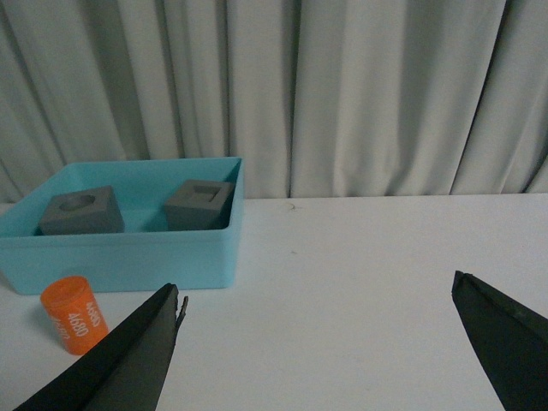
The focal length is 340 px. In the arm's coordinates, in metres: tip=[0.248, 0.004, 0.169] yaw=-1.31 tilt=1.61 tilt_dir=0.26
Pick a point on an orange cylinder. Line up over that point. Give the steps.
Orange cylinder: pixel (69, 303)
Where the gripper would land: below the image
Gap right in the image ≈ -0.226 m
Gap up in the image ≈ 0.185 m
Image right, in the arm's axes = (cos(yaw), sin(yaw)) = (cos(-1.31), sin(-1.31)) = (0.258, -0.966)
Image up, in the arm's axes = (-sin(yaw), cos(yaw)) = (0.966, 0.258)
Move = gap right · image right + gap up · image up = -0.226 · (0.258, -0.966) + 0.185 · (0.966, 0.258) = (0.120, 0.266) m
Target = tip + move = (0.248, 0.004) + (0.120, 0.266) = (0.368, 0.270) m
Distance to move = √(0.120² + 0.266²) = 0.292 m
Already lined up (within 0.02 m)? 0.292 ≥ 0.02, so no
